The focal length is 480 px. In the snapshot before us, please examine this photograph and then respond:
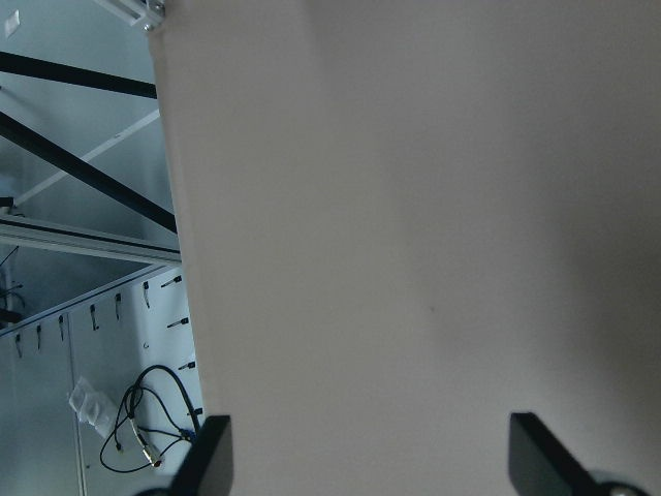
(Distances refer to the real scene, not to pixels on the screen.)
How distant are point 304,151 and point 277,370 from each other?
18.5 cm

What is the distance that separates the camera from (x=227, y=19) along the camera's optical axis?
47.0 cm

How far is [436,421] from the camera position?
12.94 inches

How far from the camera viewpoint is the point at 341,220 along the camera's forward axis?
15.11 inches

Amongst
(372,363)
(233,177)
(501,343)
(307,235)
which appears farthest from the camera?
(233,177)

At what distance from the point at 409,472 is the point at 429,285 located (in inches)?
5.12

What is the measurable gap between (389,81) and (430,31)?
1.92 inches

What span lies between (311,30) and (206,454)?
15.52 inches

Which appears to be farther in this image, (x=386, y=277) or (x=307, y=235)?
(x=307, y=235)

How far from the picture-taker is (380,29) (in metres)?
0.395

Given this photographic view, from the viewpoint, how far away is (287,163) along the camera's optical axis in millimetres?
416

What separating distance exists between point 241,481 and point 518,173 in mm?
325

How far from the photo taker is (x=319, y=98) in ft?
1.342

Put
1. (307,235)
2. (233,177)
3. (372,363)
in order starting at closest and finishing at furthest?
(372,363) < (307,235) < (233,177)

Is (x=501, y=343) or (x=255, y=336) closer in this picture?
(x=501, y=343)

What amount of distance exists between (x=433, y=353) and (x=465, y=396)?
0.035m

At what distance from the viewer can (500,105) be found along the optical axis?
1.122 feet

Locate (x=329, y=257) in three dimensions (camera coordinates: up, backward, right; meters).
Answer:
(-0.006, -0.385, 0.000)

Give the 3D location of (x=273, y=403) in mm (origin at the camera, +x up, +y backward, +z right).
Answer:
(-126, -394, -47)

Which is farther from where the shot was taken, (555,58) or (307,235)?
(307,235)

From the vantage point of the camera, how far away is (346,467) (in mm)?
354

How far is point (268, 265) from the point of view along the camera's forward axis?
1.364ft

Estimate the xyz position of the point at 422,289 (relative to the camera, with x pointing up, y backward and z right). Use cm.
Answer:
(-2.9, -34.7, 6.7)
